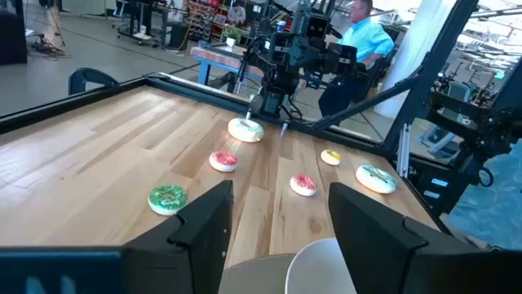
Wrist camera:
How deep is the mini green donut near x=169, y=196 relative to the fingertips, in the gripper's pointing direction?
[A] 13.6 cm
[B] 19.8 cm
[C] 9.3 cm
[B] 19.8 cm
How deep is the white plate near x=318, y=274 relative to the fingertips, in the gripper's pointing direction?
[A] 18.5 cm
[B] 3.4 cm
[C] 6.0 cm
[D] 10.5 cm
[D] 10.5 cm
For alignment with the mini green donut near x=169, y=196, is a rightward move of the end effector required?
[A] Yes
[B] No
[B] No
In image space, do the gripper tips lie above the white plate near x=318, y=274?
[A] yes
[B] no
[A] yes
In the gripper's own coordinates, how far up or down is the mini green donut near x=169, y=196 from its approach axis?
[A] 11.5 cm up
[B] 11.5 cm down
[B] 11.5 cm down
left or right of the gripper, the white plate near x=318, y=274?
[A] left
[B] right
[B] right
